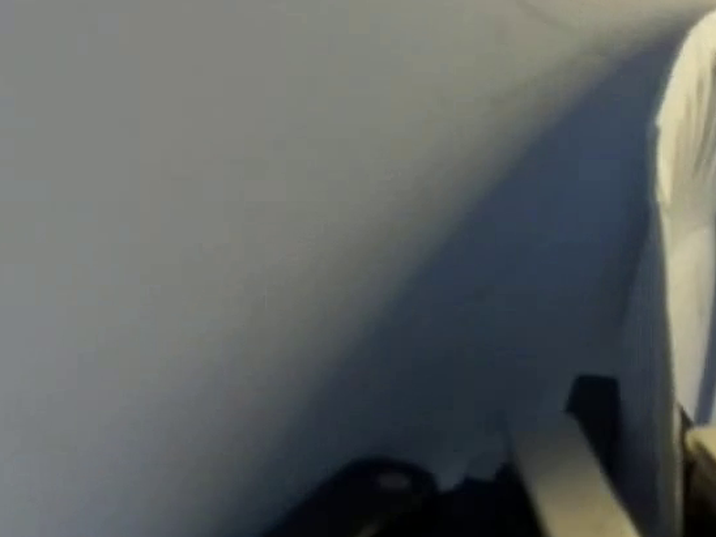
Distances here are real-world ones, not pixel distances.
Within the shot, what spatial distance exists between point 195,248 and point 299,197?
15 mm

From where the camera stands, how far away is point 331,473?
0.13 meters

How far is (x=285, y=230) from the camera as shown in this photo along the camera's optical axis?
0.11 metres

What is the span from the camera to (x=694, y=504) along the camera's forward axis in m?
0.13

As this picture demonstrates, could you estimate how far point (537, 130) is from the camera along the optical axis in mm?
147

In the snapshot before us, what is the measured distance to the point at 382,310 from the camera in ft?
0.42

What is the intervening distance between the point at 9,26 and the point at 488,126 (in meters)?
0.07

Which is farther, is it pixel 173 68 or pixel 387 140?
pixel 387 140

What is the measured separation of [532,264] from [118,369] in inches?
3.09

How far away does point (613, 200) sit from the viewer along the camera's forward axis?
0.17 meters

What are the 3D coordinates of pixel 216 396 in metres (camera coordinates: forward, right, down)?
(0.111, -0.016, 0.015)

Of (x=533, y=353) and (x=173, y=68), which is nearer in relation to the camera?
(x=173, y=68)

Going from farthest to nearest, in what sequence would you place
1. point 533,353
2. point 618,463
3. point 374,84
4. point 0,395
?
point 533,353, point 618,463, point 374,84, point 0,395

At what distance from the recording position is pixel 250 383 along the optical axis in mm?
114

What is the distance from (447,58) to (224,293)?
0.04 m

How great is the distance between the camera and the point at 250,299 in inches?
4.34

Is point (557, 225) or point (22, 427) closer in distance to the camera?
point (22, 427)

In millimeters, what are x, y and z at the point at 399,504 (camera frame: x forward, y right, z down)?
(115, 5, 29)

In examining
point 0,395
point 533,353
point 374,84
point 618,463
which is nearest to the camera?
point 0,395

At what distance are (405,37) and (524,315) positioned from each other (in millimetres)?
59

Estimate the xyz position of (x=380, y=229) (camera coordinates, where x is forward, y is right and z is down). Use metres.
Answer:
(0.125, 0.003, -0.005)

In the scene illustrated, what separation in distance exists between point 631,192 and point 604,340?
0.03 m

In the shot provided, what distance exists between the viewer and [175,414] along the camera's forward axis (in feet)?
0.35
